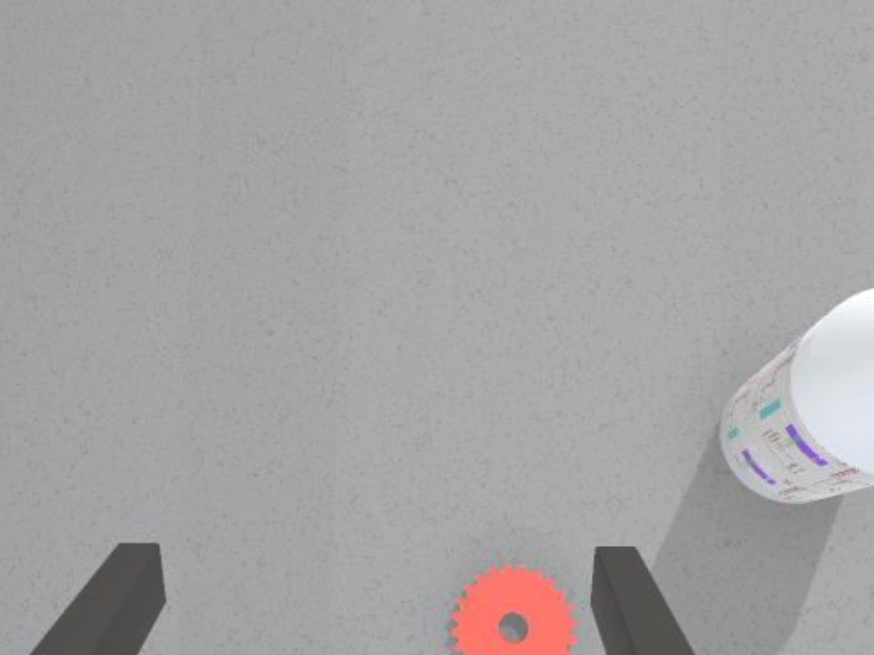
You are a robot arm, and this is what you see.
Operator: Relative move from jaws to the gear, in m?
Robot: 0.054 m to the right, 0.156 m down, 0.176 m forward.
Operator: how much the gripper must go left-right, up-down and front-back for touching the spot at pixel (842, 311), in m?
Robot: 0.158 m to the right, 0.021 m up, 0.136 m forward.
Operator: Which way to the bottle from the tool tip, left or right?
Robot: Right.
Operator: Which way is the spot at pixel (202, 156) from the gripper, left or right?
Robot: Left.
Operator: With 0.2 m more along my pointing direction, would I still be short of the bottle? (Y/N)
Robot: N.
